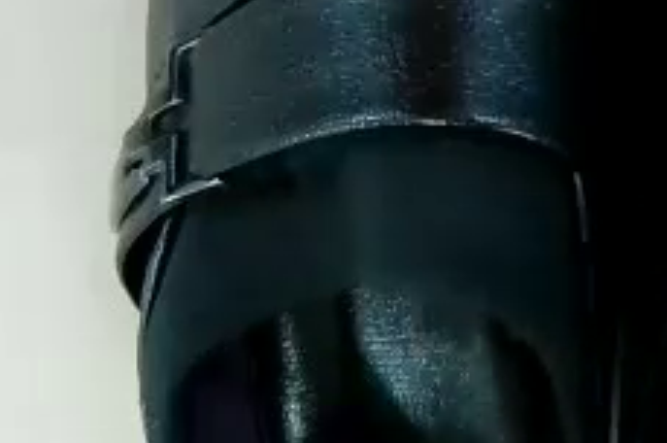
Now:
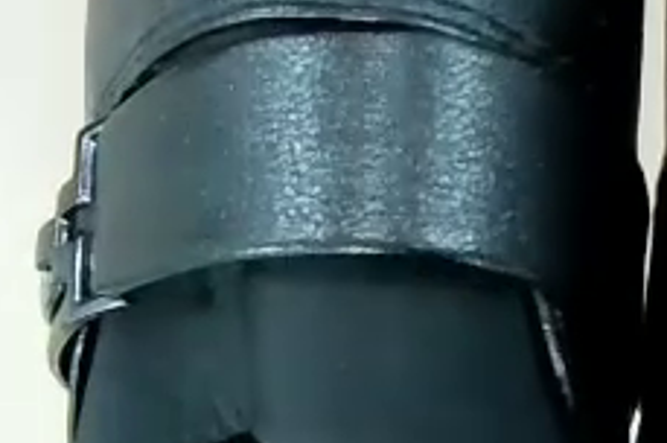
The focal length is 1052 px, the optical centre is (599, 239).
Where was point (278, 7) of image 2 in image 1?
moved
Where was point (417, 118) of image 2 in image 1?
moved
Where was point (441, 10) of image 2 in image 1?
moved
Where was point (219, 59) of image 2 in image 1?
moved
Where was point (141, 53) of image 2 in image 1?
moved
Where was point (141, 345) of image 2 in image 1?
on the gripper
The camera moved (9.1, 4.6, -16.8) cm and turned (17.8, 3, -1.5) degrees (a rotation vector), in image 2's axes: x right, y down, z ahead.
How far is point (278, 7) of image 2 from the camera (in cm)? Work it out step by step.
Same point in image 1: it moved, so can't triangulate
Depth by eye ≈ 10.3 cm
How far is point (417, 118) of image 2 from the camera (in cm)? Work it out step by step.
Same point in image 1: it moved, so can't triangulate
Depth by eye ≈ 10.1 cm
